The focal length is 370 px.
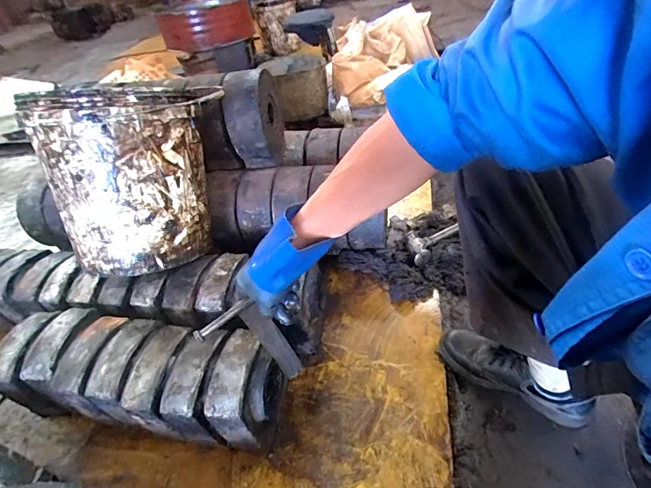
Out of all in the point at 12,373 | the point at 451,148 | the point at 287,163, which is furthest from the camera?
the point at 287,163

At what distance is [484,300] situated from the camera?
0.617 meters

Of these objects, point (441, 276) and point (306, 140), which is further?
point (306, 140)

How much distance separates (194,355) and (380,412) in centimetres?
34.6

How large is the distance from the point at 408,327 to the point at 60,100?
0.744 m

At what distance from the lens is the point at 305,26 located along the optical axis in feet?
6.992

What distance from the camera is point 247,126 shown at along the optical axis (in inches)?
34.13

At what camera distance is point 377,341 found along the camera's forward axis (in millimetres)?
783

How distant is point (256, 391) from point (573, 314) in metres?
0.472

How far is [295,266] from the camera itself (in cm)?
46.2

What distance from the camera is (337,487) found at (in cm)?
59.5

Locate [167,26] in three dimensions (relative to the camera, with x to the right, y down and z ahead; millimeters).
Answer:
(-771, -1065, 1866)

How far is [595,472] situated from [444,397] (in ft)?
0.791

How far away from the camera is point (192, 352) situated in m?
0.618

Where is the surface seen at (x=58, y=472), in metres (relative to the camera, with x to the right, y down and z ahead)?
(-0.450, 0.387, 0.635)

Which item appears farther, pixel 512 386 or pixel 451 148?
pixel 512 386

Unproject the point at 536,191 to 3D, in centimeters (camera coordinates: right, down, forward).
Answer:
(24.9, -6.2, 43.3)

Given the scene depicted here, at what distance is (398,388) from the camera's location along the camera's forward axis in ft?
2.310

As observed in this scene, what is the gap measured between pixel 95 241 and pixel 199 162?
0.247 metres

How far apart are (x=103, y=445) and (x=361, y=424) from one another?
0.483m

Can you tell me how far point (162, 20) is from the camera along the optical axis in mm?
1802

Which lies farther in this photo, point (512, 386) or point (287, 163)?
point (287, 163)

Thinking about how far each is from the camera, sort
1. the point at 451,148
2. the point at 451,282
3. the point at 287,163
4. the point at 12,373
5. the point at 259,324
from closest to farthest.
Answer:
1. the point at 451,148
2. the point at 259,324
3. the point at 12,373
4. the point at 451,282
5. the point at 287,163
